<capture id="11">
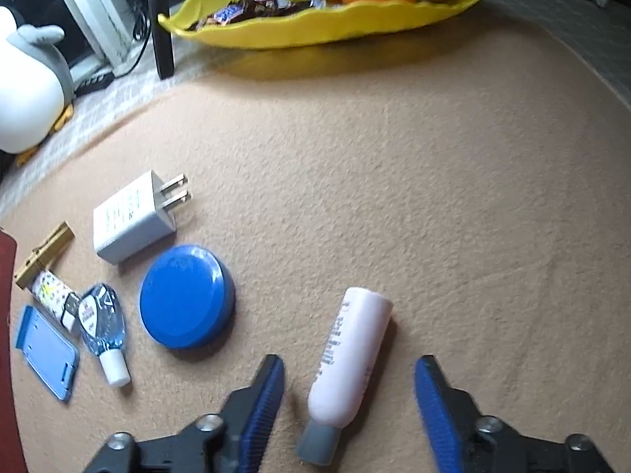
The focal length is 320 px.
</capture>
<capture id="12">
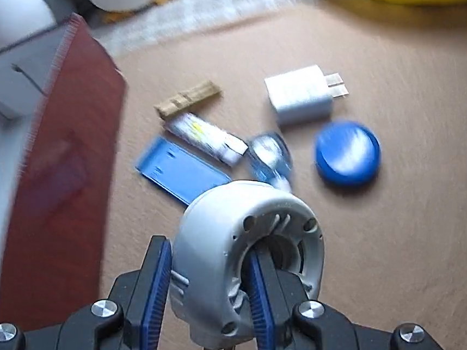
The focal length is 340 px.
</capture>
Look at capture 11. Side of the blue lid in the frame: left.
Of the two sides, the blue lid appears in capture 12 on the right.
